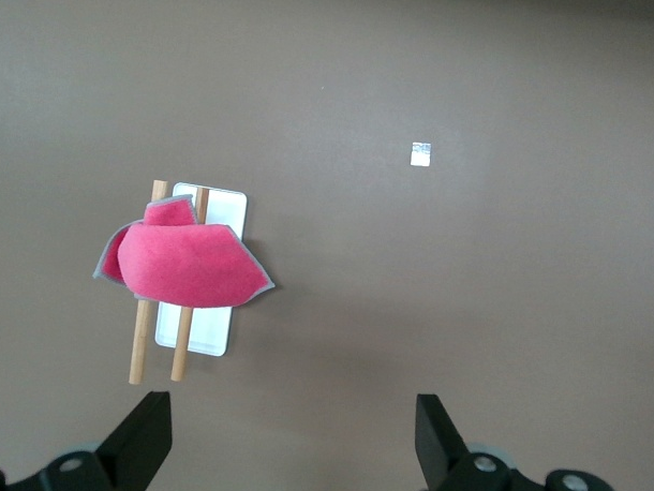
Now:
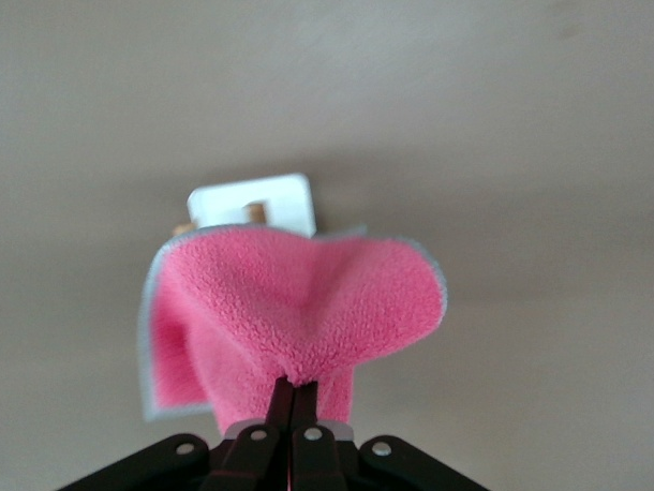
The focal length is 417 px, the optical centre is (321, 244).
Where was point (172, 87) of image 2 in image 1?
[189, 125]
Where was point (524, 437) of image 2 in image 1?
[346, 443]
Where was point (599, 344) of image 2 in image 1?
[412, 381]
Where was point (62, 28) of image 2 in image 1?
[144, 78]
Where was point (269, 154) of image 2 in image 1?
[229, 179]
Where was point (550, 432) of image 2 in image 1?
[366, 445]
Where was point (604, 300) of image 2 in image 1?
[419, 347]
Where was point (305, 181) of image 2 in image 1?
[247, 200]
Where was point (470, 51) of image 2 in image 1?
[360, 158]
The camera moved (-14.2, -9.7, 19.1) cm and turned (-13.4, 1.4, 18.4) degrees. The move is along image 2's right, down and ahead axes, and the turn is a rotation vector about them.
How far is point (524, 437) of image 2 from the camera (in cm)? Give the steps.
In image 1: (346, 443)
Lens distortion: small
With the camera's turn undone = (346, 443) rotated by (13.4, -1.4, -18.4) degrees = (376, 320)
Shift in x = 376 − 524 = -148 px
Pixels from centre = 376 − 321 = 55 px
Depth = (focal length × move right − pixels from centre × move ahead) ÷ shift = (417 × (-14.2) − 55 × 19.1) ÷ (-148) = (-5921.4 − 1050.5) ÷ (-148) = -6971.9 ÷ (-148) = 47.1 cm
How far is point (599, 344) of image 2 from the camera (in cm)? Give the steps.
In image 1: (412, 381)
Lens distortion: small
With the camera's turn undone = (412, 381) rotated by (13.4, -1.4, -18.4) degrees = (420, 248)
Shift in x = 420 − 599 = -179 px
Pixels from centre = 420 − 321 = 99 px
Depth = (focal length × move right − pixels from centre × move ahead) ÷ shift = (417 × (-14.2) − 99 × 19.1) ÷ (-179) = (-5921.4 − 1890.9) ÷ (-179) = -7812.3 ÷ (-179) = 43.6 cm
